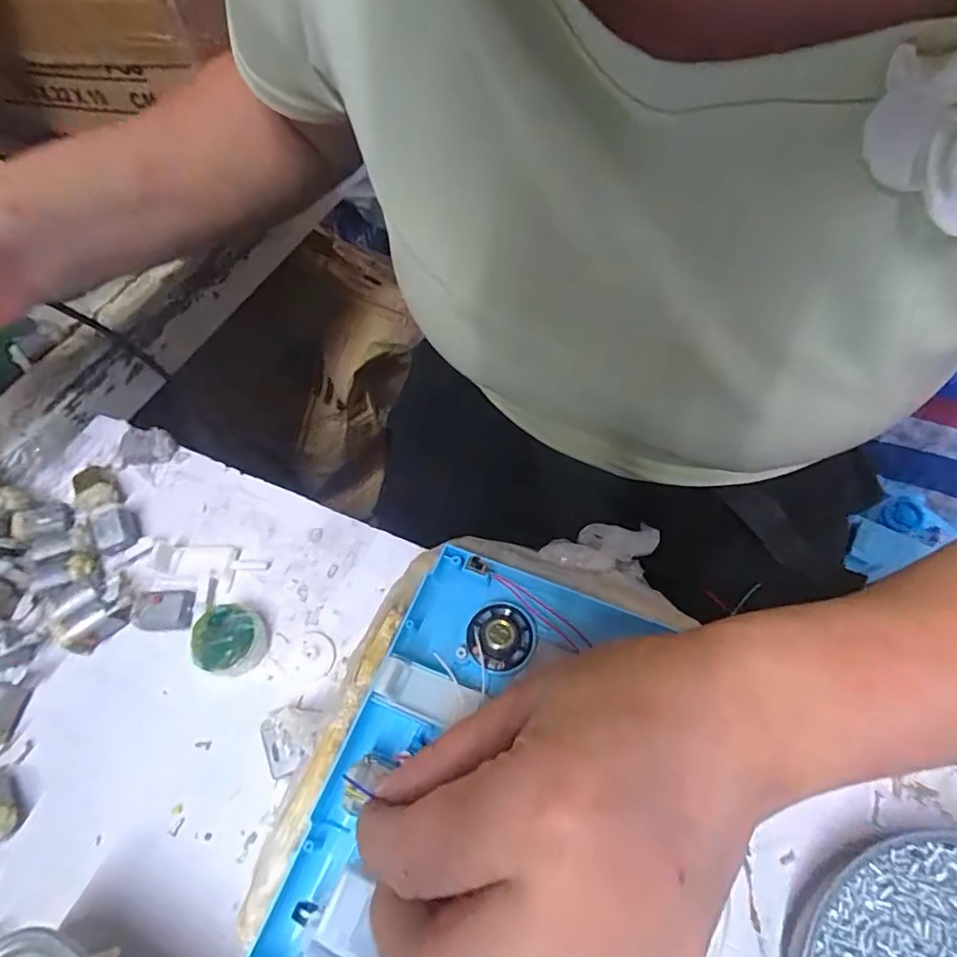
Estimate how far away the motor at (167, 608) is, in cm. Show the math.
Edge pixels: (132, 609), (193, 609)
Actual size ≈ 3.1 cm
Size in pixels = 193 - 132 = 61 px
Focal length ≈ 540 px
Distance from the camera = focal length × actual size / size in pixels = 540 × 3.1 / 61 = 27.4 cm
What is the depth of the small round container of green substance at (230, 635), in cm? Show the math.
Edge pixels: (190, 639), (270, 639)
Actual size ≈ 3.9 cm
Size in pixels = 270 - 190 = 80 px
Distance from the camera = focal length × actual size / size in pixels = 540 × 3.9 / 80 = 26.3 cm
